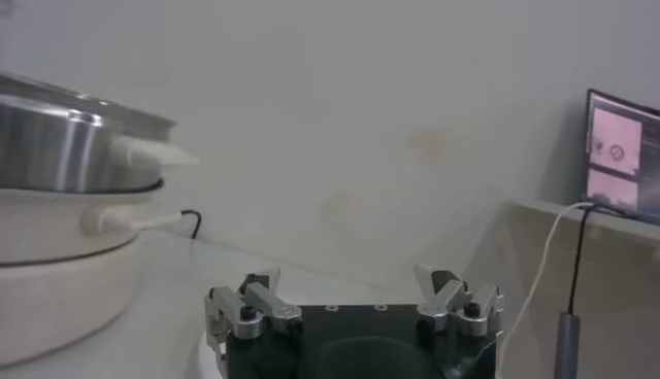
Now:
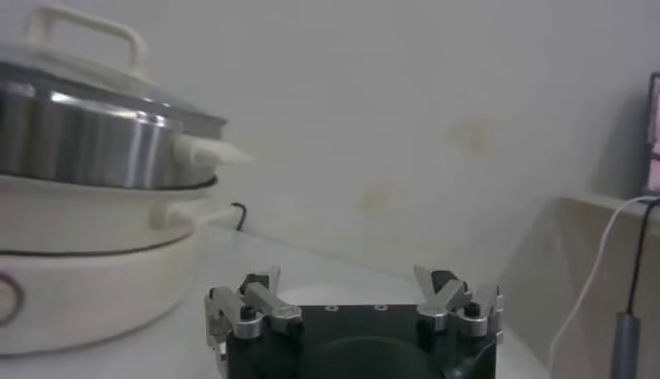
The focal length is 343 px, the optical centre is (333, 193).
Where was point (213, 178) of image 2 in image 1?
[159, 182]
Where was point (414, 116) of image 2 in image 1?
[372, 124]
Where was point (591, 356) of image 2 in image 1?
[537, 355]
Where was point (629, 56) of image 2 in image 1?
[568, 73]
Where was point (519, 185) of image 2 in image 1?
[473, 193]
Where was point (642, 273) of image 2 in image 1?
[580, 274]
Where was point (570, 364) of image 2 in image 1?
[520, 363]
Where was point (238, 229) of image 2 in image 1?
[193, 236]
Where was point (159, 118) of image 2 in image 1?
[95, 118]
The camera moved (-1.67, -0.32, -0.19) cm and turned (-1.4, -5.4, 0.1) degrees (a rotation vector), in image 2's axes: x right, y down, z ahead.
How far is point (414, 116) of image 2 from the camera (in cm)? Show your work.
Same point in image 1: (372, 124)
Lens distortion: small
With the camera's turn undone = (372, 124) rotated by (1.4, 5.4, -0.1) degrees = (405, 114)
Shift in x = 405 − 414 = -9 px, too small to triangulate
Estimated depth ≈ 67.8 cm
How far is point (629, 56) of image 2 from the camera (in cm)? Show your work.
Same point in image 1: (568, 73)
Lens distortion: small
With the camera's turn undone = (568, 73) rotated by (1.4, 5.4, -0.1) degrees = (621, 54)
Shift in x = 621 − 629 = -8 px, too small to triangulate
Estimated depth ≈ 67.7 cm
